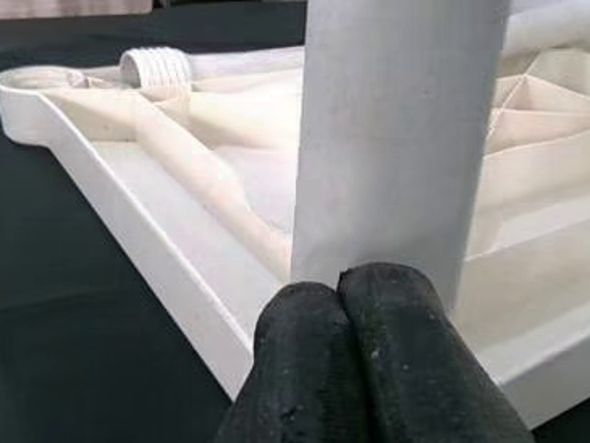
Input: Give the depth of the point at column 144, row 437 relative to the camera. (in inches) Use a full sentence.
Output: The camera sees the point at column 144, row 437 at a depth of 8.0 inches.
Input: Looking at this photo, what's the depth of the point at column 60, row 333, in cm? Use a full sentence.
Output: From where the picture was taken, the point at column 60, row 333 is about 24.8 centimeters away.
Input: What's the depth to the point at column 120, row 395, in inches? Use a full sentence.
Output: From the viewpoint of this photo, the point at column 120, row 395 is 8.7 inches away.
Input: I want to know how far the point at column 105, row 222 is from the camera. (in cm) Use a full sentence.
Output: The depth of the point at column 105, row 222 is 31.5 centimeters.
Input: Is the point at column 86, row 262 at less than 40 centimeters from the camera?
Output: Yes.
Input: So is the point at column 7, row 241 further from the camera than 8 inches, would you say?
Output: Yes.
